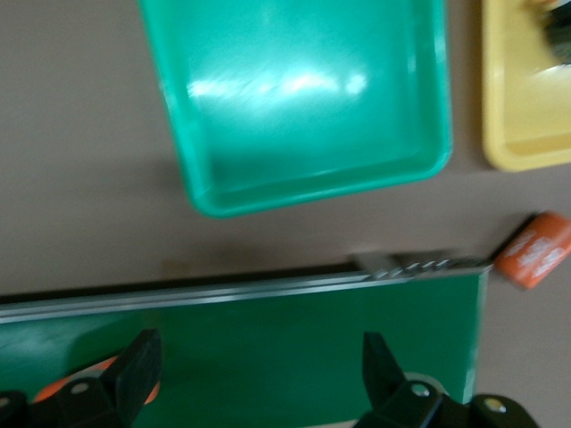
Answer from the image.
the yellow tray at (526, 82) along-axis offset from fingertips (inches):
7.7
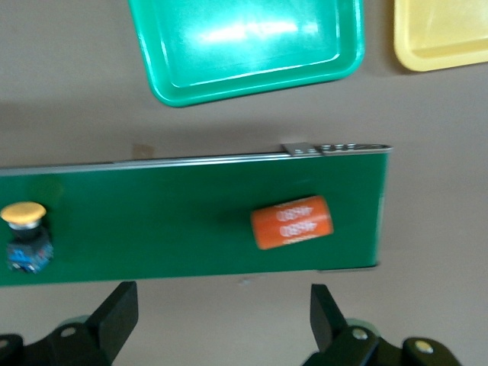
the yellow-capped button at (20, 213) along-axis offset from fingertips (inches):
6.6
